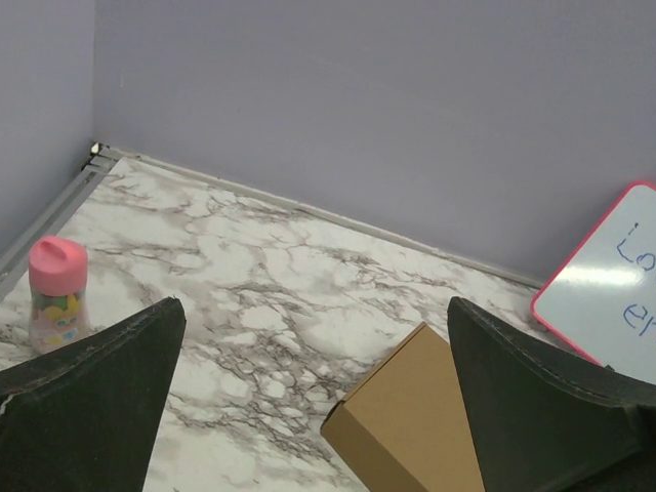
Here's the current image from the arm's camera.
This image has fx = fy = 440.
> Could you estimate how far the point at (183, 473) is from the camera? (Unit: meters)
~0.388 m
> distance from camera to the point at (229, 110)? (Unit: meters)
~0.687 m
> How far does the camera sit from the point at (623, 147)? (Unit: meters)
~0.698 m
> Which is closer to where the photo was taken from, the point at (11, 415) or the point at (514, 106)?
the point at (11, 415)
